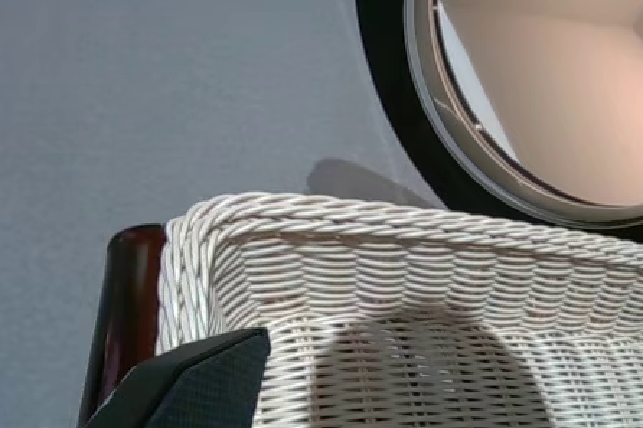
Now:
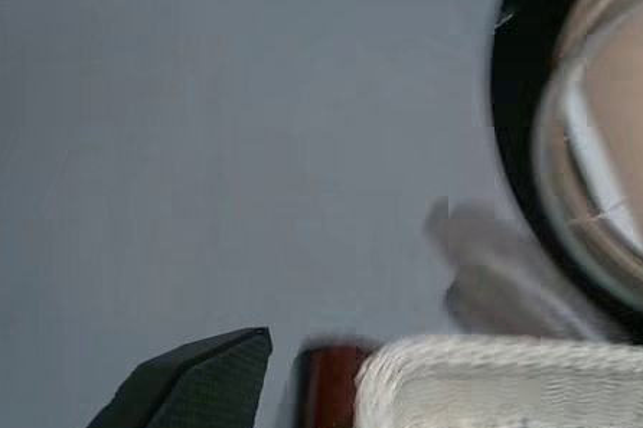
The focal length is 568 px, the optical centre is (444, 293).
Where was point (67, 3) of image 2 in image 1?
out of view
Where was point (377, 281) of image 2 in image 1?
hidden
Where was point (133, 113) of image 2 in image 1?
out of view
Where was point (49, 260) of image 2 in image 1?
out of view
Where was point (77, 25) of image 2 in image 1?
out of view
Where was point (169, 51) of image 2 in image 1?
out of view
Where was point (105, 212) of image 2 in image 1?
out of view
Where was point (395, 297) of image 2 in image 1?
hidden
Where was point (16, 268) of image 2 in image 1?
out of view
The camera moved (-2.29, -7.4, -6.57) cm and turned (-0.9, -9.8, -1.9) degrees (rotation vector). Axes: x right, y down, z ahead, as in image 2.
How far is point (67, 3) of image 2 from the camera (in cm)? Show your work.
In image 1: out of view, so can't triangulate
Estimated depth ≈ 94.5 cm
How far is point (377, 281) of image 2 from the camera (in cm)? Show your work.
In image 1: hidden, so can't triangulate
Estimated depth ≈ 75.2 cm
